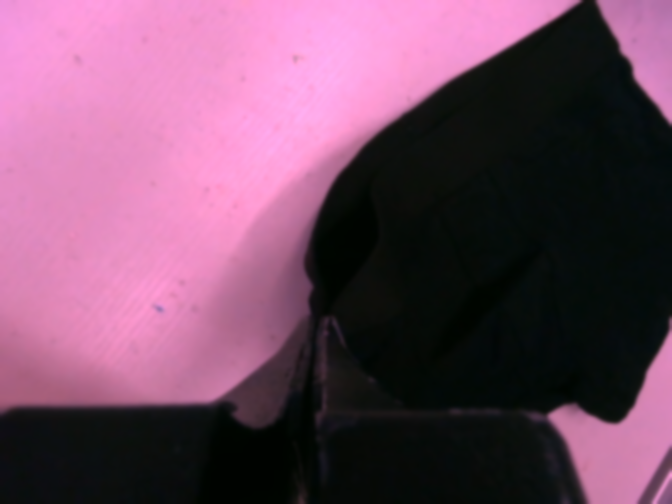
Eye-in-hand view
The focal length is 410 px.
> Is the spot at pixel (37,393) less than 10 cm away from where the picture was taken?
No
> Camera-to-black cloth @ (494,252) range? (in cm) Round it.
26 cm
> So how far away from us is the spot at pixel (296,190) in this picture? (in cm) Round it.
23 cm
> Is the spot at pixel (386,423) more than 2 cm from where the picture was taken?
Yes
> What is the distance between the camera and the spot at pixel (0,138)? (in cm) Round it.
20 cm
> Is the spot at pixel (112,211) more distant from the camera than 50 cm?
No
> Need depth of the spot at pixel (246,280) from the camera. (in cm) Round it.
23 cm
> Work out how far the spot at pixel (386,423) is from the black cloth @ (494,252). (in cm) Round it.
25 cm
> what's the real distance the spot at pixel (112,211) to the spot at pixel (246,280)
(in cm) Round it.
8 cm
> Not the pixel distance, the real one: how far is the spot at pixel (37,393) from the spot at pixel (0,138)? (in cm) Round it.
13 cm
